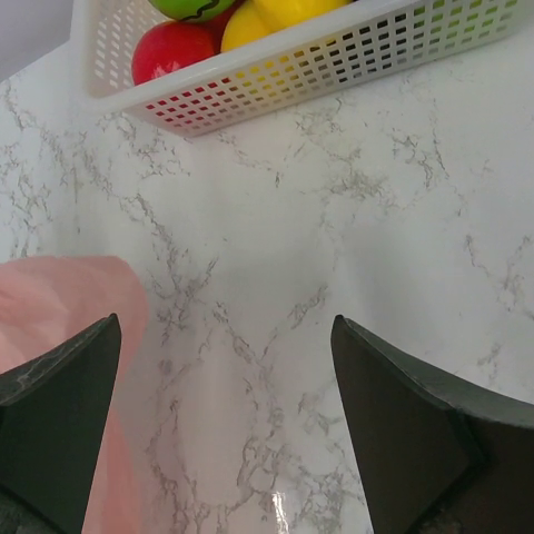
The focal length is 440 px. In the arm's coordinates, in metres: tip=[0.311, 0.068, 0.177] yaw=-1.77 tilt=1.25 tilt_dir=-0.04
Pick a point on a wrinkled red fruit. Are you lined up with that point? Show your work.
Wrinkled red fruit: at (176, 45)
Where the gripper would land, going straight down: (330, 375)
Gap right in the picture ≈ -0.078 m
Gap up in the picture ≈ 0.241 m
Picture right, in the arm's axes = (cos(yaw), sin(yaw)) = (cos(-1.77), sin(-1.77)) = (-0.198, -0.980)
Picture up, in the arm's axes = (-sin(yaw), cos(yaw)) = (0.980, -0.198)
Move = gap right × picture right + gap up × picture up = -0.078 × (-0.198, -0.980) + 0.241 × (0.980, -0.198) = (0.252, 0.029) m
Target = tip + move = (0.311, 0.068) + (0.252, 0.029) = (0.563, 0.097) m
Distance to move = √(0.252² + 0.029²) = 0.254 m
Lined up (within 0.02 m)? 0.254 ≥ 0.02, so no
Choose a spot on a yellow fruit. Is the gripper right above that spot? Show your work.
Yellow fruit: at (245, 27)
Where the gripper would land, going straight down: (330, 375)
Gap right in the picture ≈ -0.024 m
Gap up in the picture ≈ 0.238 m
Picture right, in the arm's axes = (cos(yaw), sin(yaw)) = (cos(-1.77), sin(-1.77)) = (-0.198, -0.980)
Picture up, in the arm's axes = (-sin(yaw), cos(yaw)) = (0.980, -0.198)
Move = gap right × picture right + gap up × picture up = -0.024 × (-0.198, -0.980) + 0.238 × (0.980, -0.198) = (0.238, -0.024) m
Target = tip + move = (0.311, 0.068) + (0.238, -0.024) = (0.549, 0.044) m
Distance to move = √(0.238² + (-0.024)²) = 0.239 m
Lined up (within 0.02 m)? 0.239 ≥ 0.02, so no
